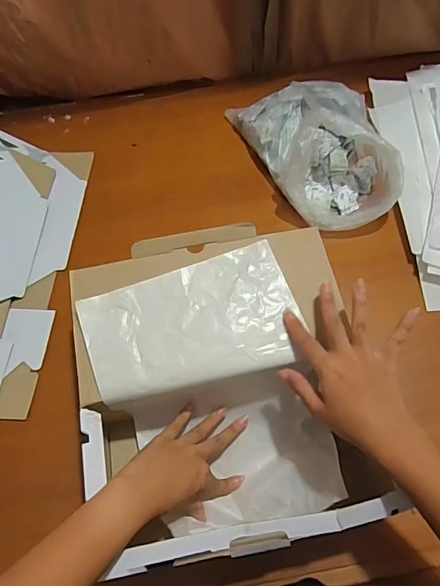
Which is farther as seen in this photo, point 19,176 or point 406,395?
point 19,176

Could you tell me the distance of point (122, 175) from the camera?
65.7 cm

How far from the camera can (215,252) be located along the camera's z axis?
0.465 meters

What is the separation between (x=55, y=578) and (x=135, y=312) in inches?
9.01

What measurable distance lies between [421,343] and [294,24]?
526mm

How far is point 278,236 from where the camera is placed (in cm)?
46.4

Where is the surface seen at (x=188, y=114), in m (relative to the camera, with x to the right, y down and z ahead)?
(-0.053, -0.301, 0.714)

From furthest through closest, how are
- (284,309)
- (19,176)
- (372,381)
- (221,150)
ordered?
1. (221,150)
2. (19,176)
3. (284,309)
4. (372,381)

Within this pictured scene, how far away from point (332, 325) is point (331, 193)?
0.927ft

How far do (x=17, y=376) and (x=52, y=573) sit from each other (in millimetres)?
277

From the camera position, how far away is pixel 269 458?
0.466 metres

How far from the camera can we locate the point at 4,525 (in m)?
0.460

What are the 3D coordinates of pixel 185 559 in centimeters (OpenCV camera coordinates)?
(-2.8, 22.0, 34.9)

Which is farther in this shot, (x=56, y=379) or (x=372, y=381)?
(x=56, y=379)

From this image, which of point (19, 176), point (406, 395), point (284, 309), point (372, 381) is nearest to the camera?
point (372, 381)

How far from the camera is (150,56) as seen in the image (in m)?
0.661

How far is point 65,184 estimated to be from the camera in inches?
25.39

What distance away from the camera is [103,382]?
0.409m

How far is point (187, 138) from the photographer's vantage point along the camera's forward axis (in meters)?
0.691

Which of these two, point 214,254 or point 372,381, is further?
point 214,254

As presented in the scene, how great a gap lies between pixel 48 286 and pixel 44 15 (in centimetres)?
37.1

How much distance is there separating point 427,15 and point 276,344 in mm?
599

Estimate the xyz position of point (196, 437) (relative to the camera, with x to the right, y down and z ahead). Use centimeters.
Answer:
(-2.5, 15.0, 43.8)
